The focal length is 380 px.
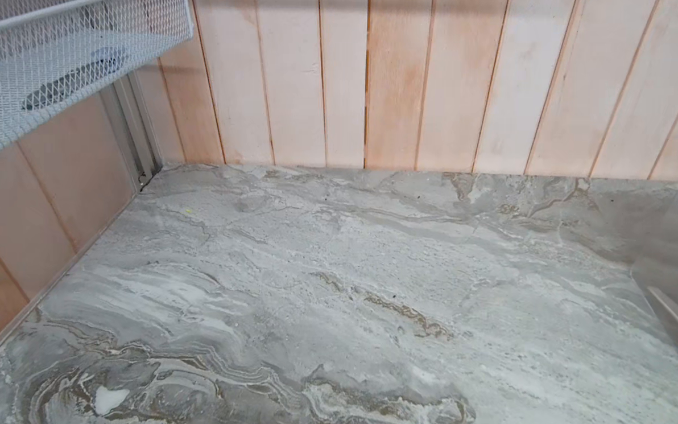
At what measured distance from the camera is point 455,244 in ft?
1.148

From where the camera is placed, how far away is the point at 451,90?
0.459 metres

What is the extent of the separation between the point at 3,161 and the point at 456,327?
0.405 meters

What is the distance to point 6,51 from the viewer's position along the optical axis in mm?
241

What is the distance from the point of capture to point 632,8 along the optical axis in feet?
1.334

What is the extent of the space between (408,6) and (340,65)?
8.9cm

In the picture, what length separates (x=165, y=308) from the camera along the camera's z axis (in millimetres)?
293

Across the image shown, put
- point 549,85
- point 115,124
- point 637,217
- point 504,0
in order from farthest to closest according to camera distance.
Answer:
point 115,124, point 549,85, point 504,0, point 637,217

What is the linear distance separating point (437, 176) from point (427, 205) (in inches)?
2.47

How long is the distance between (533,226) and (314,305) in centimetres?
22.7

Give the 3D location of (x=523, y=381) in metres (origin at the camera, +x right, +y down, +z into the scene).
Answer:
(0.119, 0.103, 0.235)

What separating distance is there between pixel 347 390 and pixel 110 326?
0.185 metres

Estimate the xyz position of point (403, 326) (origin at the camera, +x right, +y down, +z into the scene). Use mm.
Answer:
(48, 80, 274)

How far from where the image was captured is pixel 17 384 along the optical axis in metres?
0.242

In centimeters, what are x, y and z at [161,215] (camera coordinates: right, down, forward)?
(-18.2, 0.6, 39.7)

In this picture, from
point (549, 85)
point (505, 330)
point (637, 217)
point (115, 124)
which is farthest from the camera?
point (115, 124)

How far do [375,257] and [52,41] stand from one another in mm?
274

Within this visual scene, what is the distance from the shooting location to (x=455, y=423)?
0.213m

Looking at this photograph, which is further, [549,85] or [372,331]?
[549,85]

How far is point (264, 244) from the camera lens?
0.356 metres

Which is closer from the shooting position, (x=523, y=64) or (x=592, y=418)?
(x=592, y=418)

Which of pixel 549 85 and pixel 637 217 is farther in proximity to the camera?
pixel 549 85

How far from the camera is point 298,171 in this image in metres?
0.465
